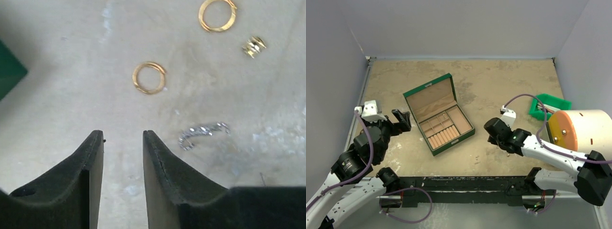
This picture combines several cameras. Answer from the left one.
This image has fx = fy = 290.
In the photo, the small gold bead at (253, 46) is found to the right of the gripper.
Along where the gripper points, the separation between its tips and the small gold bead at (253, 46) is 7 cm.
